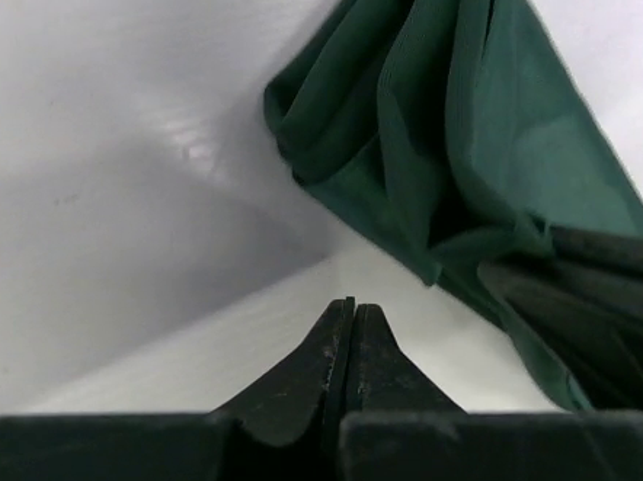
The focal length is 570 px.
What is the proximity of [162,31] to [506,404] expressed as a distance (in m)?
0.218

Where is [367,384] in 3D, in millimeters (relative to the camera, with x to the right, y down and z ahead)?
(7, 23, 90)

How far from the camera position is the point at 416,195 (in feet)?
0.403

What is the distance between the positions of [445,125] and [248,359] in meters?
0.091

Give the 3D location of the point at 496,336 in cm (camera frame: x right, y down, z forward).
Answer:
(7.3, 4.0, 23.1)

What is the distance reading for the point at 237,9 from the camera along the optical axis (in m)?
0.128

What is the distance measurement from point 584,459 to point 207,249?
4.98 inches

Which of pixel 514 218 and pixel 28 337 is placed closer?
pixel 514 218

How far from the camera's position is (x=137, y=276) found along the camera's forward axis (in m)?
0.143

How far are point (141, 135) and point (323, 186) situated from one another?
0.043 m

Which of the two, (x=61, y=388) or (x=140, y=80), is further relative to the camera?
(x=61, y=388)

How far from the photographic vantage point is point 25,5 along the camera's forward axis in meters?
0.110

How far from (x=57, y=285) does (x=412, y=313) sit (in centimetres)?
11.3

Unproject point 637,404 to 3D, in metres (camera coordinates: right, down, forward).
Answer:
(0.065, 0.034, 0.110)

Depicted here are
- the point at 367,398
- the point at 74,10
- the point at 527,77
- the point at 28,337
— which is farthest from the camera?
the point at 527,77

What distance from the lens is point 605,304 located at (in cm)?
10.0

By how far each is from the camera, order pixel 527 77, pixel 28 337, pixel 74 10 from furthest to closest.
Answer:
pixel 527 77
pixel 28 337
pixel 74 10

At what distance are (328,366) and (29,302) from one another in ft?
0.245

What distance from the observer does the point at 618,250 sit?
105 mm

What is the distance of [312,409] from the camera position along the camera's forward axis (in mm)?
80

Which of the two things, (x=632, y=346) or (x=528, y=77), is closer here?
(x=632, y=346)

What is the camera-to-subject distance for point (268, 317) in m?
0.168

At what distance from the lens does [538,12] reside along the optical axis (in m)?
0.171
